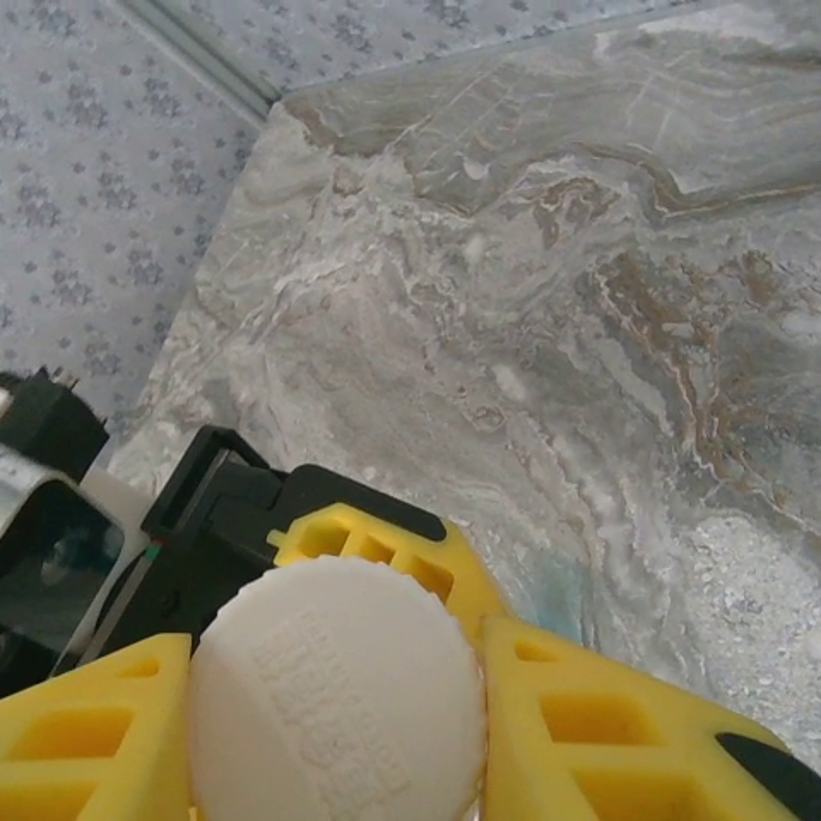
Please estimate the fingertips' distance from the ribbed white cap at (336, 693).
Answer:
1.7 centimetres
